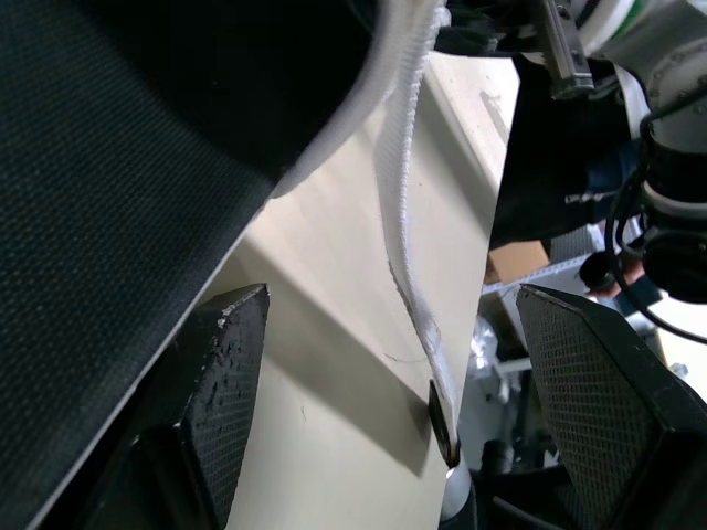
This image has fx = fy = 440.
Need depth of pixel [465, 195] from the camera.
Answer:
Around 25.5 cm.
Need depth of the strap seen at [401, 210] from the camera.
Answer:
Around 8.2 cm.
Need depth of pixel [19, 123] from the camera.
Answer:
Around 5.9 cm.
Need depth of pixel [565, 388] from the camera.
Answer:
Around 7.9 cm.
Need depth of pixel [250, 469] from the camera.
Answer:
Around 8.3 cm.
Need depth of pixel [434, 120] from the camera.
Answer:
Around 25.5 cm.
